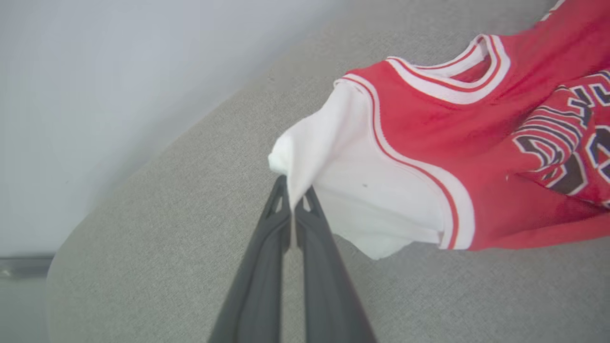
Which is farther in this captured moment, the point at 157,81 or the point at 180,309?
the point at 157,81

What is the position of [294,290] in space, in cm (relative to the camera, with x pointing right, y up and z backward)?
(-1.0, -12.4, -22.4)

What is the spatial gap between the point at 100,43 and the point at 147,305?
376mm

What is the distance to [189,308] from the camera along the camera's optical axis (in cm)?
24.1

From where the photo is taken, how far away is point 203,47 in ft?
1.41

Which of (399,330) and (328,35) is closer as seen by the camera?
(399,330)

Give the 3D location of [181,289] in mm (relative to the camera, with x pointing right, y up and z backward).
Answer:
(-135, -139, -250)

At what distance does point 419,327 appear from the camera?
0.643 ft

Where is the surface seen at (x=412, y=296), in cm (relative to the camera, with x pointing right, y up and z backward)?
(9.7, -12.0, -20.4)

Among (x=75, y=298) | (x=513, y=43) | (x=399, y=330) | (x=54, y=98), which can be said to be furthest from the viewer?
(x=54, y=98)

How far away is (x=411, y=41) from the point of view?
30.4 cm

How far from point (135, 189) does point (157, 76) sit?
21.7cm

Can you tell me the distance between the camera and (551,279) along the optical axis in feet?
0.62

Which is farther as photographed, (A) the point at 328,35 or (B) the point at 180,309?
(A) the point at 328,35

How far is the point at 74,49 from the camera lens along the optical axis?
0.32 meters

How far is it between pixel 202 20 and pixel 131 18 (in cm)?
10.7

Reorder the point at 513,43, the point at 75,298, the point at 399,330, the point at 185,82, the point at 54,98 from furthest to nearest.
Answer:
the point at 185,82, the point at 54,98, the point at 75,298, the point at 513,43, the point at 399,330

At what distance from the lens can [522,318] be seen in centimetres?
18.6

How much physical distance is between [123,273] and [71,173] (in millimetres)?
322

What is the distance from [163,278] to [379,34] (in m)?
0.42

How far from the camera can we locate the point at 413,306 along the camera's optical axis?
202 millimetres

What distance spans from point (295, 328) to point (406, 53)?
0.34m

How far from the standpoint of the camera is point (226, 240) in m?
0.26
